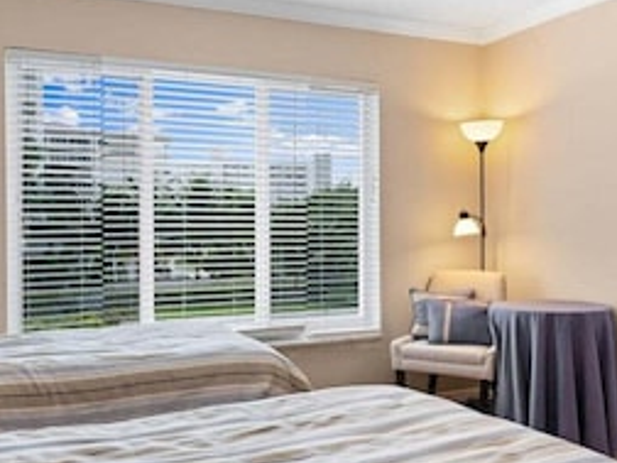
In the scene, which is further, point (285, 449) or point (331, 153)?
point (331, 153)

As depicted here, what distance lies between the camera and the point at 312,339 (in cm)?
454

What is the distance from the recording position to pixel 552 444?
1.66 m

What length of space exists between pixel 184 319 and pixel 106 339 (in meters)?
1.04

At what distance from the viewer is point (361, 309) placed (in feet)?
15.7

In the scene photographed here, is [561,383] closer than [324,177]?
Yes

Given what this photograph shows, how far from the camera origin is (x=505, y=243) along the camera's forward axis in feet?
16.2

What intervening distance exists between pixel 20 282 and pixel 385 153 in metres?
2.45

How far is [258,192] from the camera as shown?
4460mm

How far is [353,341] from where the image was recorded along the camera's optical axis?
4.70 metres

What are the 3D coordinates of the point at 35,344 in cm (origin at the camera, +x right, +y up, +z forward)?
(-123, -50, 309)

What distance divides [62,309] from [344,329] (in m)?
1.82

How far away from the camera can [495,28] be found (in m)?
4.97

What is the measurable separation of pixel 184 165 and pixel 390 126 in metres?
1.46

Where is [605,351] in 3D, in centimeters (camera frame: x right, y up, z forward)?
(156, -63, 392)

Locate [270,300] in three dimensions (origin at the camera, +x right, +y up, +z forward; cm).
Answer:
(-25, -43, 452)

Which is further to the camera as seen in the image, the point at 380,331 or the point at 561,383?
the point at 380,331

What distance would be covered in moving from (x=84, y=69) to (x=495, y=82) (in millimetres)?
2804

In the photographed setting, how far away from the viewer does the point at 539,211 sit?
4.63m

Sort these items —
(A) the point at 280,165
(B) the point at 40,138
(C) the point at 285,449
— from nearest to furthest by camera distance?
(C) the point at 285,449, (B) the point at 40,138, (A) the point at 280,165

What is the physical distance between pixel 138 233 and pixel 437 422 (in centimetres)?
261

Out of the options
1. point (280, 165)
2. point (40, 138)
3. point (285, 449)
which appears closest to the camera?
point (285, 449)

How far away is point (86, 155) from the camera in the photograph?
153 inches
